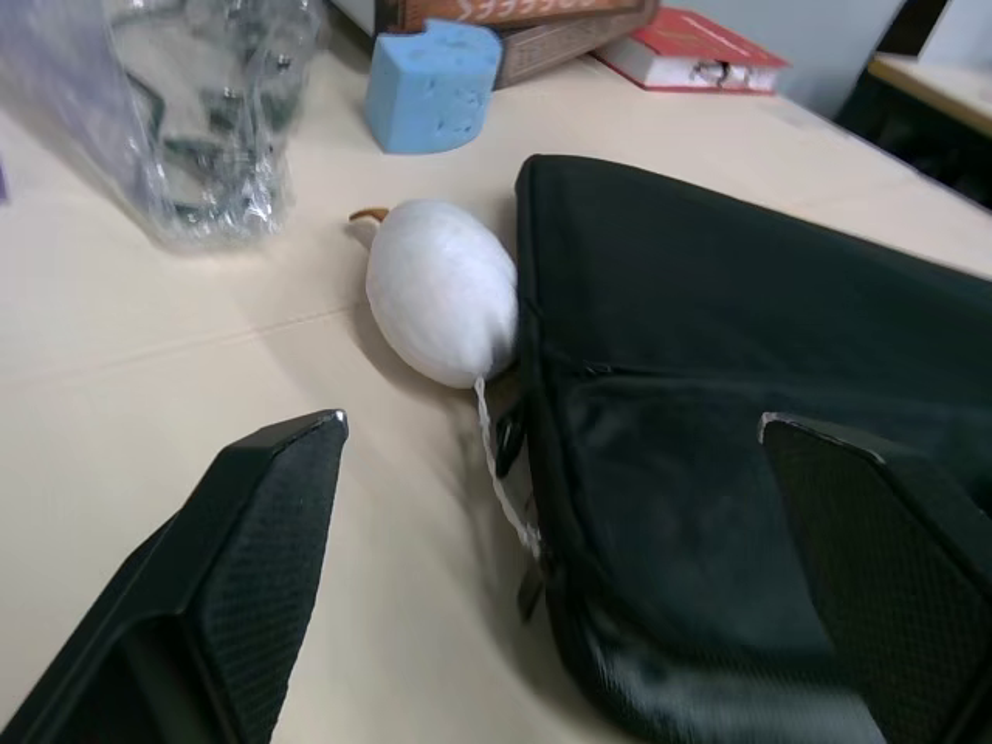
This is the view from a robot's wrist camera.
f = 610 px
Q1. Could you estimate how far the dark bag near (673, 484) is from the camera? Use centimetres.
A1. 18

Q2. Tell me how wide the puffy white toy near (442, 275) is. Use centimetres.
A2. 6

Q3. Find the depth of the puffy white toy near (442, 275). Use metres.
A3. 0.22

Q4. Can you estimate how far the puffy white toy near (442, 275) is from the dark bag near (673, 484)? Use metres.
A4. 0.11

